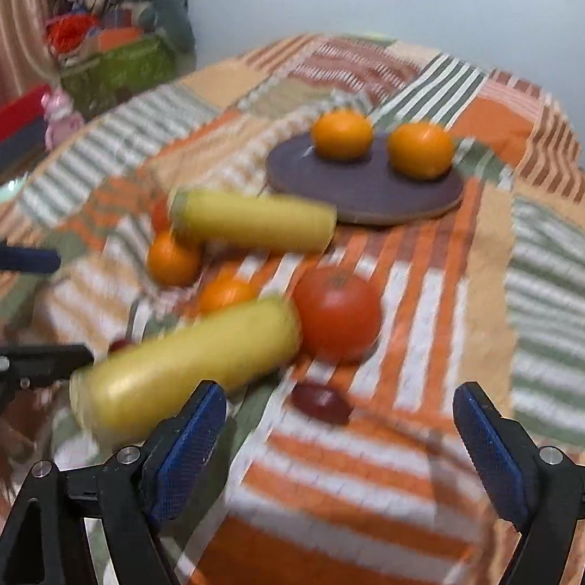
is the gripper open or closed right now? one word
Open
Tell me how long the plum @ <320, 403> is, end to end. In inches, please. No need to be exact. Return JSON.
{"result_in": 1}
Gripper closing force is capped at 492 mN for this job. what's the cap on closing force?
The closing force is capped at 492 mN.
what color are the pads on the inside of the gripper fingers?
Dark blue
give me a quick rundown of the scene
A gripper is over a bed or table covered with a striped patchwork cloth. Two yellow cylinders, a red tomato-like item, some small orange fruits and a dark red spoon-like piece lie on the cloth, with two more orange fruits on a dark round plate behind them. There's a green container and a pink toy in the background at the upper left.
